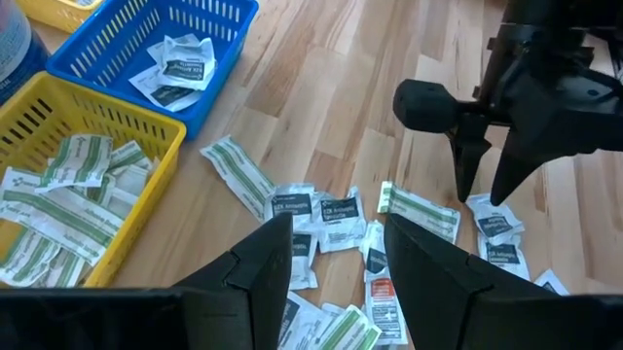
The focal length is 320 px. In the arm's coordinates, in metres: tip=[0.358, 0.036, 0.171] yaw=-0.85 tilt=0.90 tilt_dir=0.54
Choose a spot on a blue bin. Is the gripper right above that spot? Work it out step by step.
Blue bin: pixel (102, 56)
Where the gripper would land: (281, 303)
Error right in the image ≈ -0.172 m
Error up in the image ≈ 0.187 m
Image right, in the arm's axes = (cos(yaw), sin(yaw)) = (cos(-0.85), sin(-0.85)) = (0.660, -0.751)
Image up, in the arm's axes = (-sin(yaw), cos(yaw)) = (0.751, 0.660)
Move = error right × image right + error up × image up = -0.172 × (0.660, -0.751) + 0.187 × (0.751, 0.660) = (0.027, 0.253) m
New position = tip + move = (0.358, 0.036) + (0.027, 0.253) = (0.385, 0.289) m
Distance to move = √(0.027² + 0.253²) = 0.254 m
Lined up (within 0.02 m)? 0.254 ≥ 0.02, so no
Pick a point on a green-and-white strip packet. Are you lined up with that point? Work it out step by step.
Green-and-white strip packet: pixel (438, 218)
Where the gripper would land: (281, 303)
Error right in the image ≈ 0.150 m
Error up in the image ≈ 0.083 m
Image right, in the arm's axes = (cos(yaw), sin(yaw)) = (cos(-0.85), sin(-0.85)) = (0.660, -0.751)
Image up, in the arm's axes = (-sin(yaw), cos(yaw)) = (0.751, 0.660)
Move = error right × image right + error up × image up = 0.150 × (0.660, -0.751) + 0.083 × (0.751, 0.660) = (0.161, -0.058) m
New position = tip + move = (0.358, 0.036) + (0.161, -0.058) = (0.519, -0.022) m
Distance to move = √(0.161² + (-0.058)²) = 0.171 m
Lined up (within 0.02 m)? 0.171 ≥ 0.02, so no
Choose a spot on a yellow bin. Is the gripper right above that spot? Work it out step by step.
Yellow bin: pixel (54, 110)
Where the gripper would land: (281, 303)
Error right in the image ≈ -0.188 m
Error up in the image ≈ 0.127 m
Image right, in the arm's axes = (cos(yaw), sin(yaw)) = (cos(-0.85), sin(-0.85)) = (0.660, -0.751)
Image up, in the arm's axes = (-sin(yaw), cos(yaw)) = (0.751, 0.660)
Move = error right × image right + error up × image up = -0.188 × (0.660, -0.751) + 0.127 × (0.751, 0.660) = (-0.029, 0.225) m
New position = tip + move = (0.358, 0.036) + (-0.029, 0.225) = (0.329, 0.261) m
Distance to move = √((-0.029)² + 0.225²) = 0.227 m
Lined up (within 0.02 m)? 0.227 ≥ 0.02, so no
